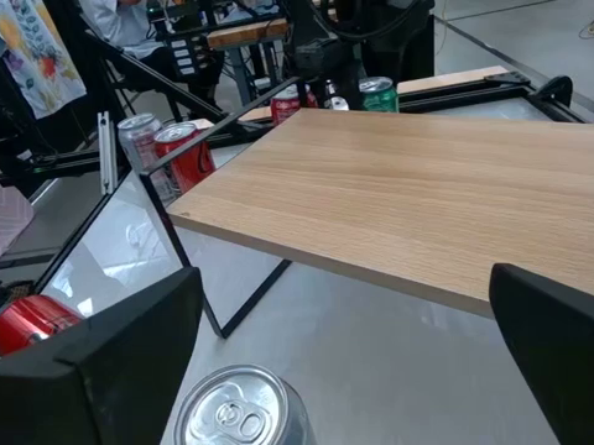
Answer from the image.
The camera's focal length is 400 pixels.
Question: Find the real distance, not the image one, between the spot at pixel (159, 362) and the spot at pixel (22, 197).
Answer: The segment joining the spot at pixel (159, 362) and the spot at pixel (22, 197) has a length of 3121 millimeters.

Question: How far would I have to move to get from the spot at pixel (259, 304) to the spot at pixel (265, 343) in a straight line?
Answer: The actual distance between the spot at pixel (259, 304) and the spot at pixel (265, 343) is close to 50 millimeters.

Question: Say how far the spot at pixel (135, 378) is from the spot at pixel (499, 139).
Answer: In the real scene, the spot at pixel (135, 378) and the spot at pixel (499, 139) are separated by 295 millimeters, point to point.

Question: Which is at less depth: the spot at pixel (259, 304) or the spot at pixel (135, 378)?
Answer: Comparing the spot at pixel (259, 304) and the spot at pixel (135, 378), the smaller distance from the camera belongs to the spot at pixel (135, 378).

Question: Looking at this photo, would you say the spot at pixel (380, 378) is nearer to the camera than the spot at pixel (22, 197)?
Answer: Yes

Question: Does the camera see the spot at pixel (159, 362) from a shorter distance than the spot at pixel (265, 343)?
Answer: Yes

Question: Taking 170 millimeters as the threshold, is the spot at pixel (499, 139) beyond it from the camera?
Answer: Yes

